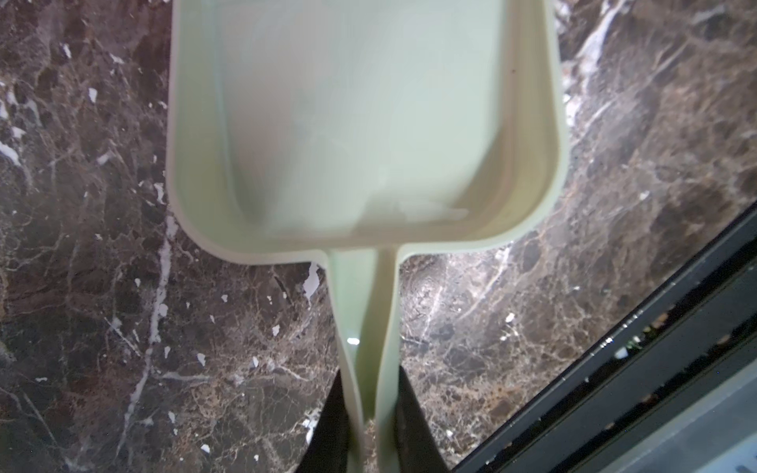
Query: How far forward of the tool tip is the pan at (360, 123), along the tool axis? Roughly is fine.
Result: The pan at (360, 123) is 5 centimeters ahead.
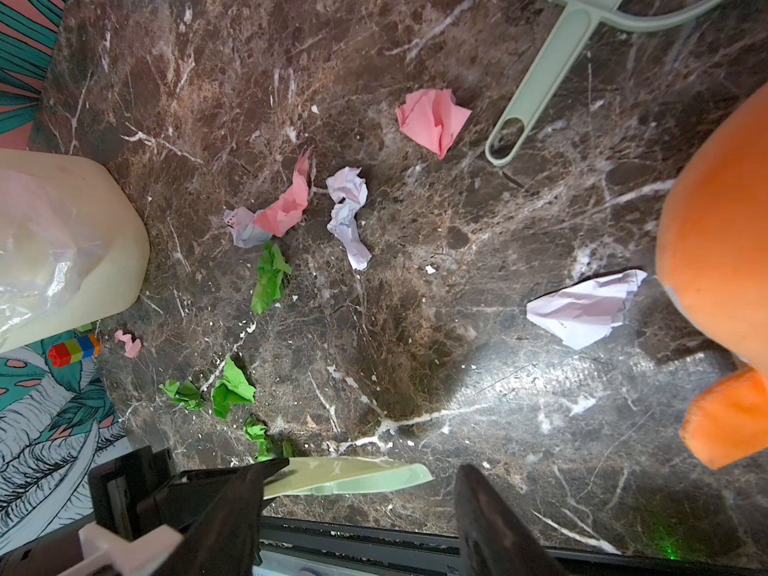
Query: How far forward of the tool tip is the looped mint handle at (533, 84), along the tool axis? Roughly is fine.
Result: The looped mint handle at (533, 84) is 16 centimeters ahead.
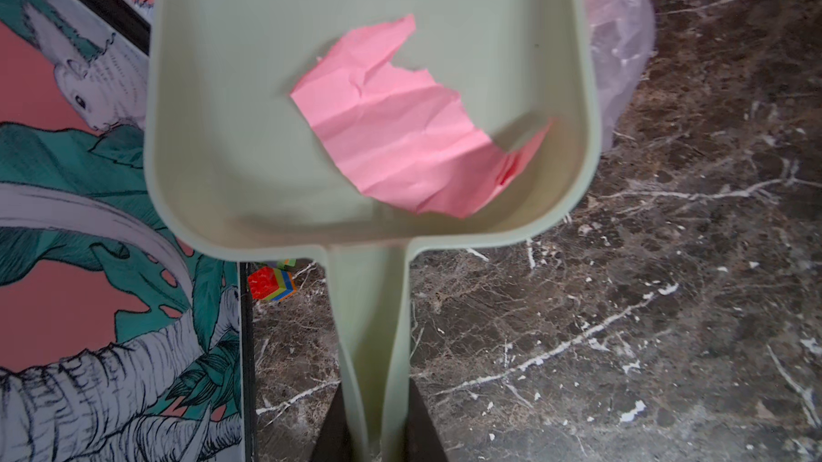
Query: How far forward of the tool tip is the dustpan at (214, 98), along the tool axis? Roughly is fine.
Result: The dustpan at (214, 98) is 5 centimeters ahead.
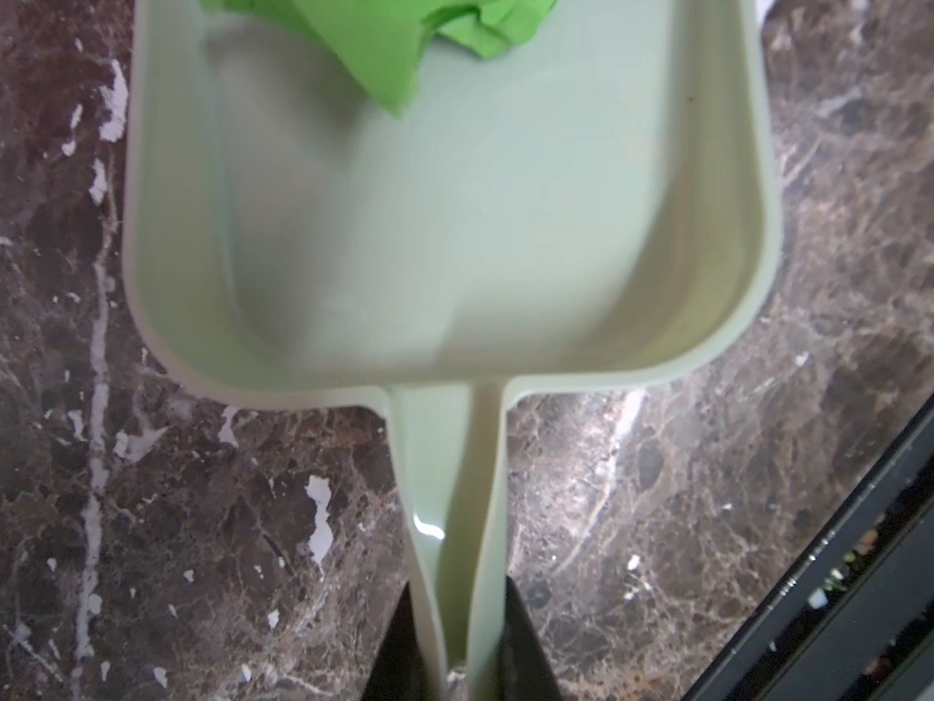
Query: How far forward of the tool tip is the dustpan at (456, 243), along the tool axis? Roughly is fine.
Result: The dustpan at (456, 243) is 5 centimeters ahead.
